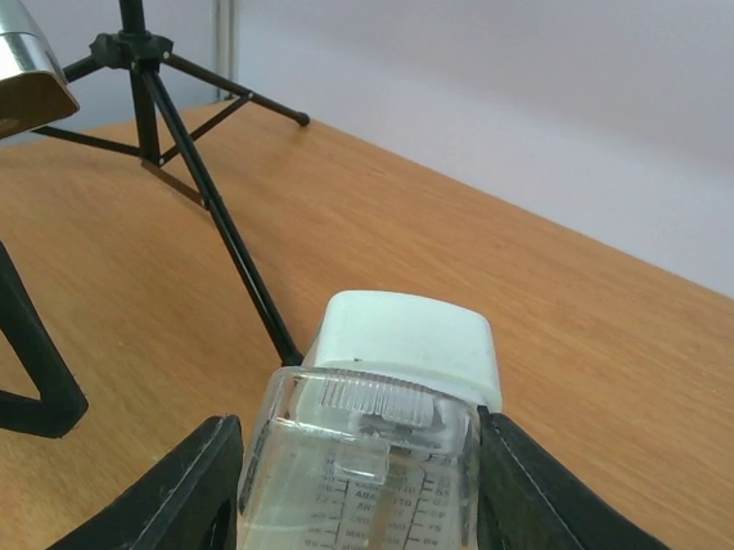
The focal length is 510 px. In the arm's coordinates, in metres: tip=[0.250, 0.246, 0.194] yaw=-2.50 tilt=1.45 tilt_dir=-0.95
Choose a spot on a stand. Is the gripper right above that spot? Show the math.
Stand: pixel (138, 50)
Where the gripper would land: (355, 444)
Offset right in the image ≈ -0.181 m
Offset up in the image ≈ 0.383 m
Image right, in the arm's axes = (cos(yaw), sin(yaw)) = (cos(-2.50), sin(-2.50)) = (-0.801, -0.598)
Image up, in the arm's axes = (-sin(yaw), cos(yaw)) = (0.598, -0.801)
Move = offset right × image right + offset up × image up = -0.181 × (-0.801, -0.598) + 0.383 × (0.598, -0.801) = (0.374, -0.199) m
Target = tip + move = (0.250, 0.246) + (0.374, -0.199) = (0.624, 0.047) m
Length of the move = √(0.374² + (-0.199)²) = 0.424 m
Lined up (within 0.02 m)? 0.424 ≥ 0.02, so no
